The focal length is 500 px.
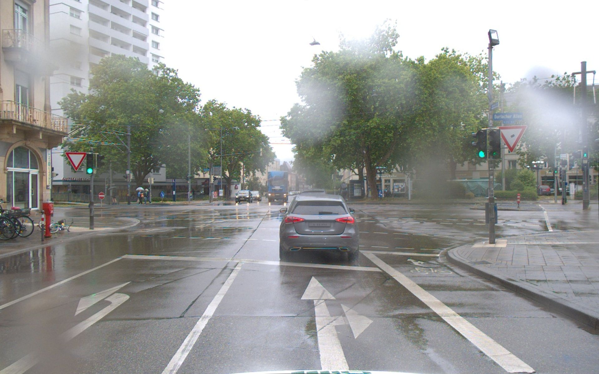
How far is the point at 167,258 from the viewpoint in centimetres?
1205

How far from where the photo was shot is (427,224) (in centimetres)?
2090

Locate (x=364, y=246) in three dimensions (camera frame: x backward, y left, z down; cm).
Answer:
(-1039, -125, 122)

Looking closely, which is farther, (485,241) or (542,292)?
(485,241)

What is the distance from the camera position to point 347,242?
10440 mm

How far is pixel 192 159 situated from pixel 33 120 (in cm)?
4959

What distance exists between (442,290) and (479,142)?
26.2 ft

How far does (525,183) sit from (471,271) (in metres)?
52.6

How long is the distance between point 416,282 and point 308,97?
173 ft

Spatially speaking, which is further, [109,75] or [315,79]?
[109,75]

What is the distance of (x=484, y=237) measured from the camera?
1662 cm

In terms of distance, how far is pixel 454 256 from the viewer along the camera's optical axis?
11.2m

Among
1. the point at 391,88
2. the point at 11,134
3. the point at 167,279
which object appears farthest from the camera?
the point at 391,88

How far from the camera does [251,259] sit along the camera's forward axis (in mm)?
11319

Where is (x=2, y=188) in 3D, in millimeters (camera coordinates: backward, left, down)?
(-24607, 14744, 191)

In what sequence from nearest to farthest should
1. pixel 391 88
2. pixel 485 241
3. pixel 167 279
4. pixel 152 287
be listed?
pixel 152 287, pixel 167 279, pixel 485 241, pixel 391 88

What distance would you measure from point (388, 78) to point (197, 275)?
49019mm

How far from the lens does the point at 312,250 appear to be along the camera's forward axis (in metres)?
10.4

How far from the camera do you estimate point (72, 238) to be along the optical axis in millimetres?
17401

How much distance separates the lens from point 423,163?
65.8 meters

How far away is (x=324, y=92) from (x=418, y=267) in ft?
152

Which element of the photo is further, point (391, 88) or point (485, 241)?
point (391, 88)

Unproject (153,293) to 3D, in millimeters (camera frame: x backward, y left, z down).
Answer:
(-7711, 2313, 1600)
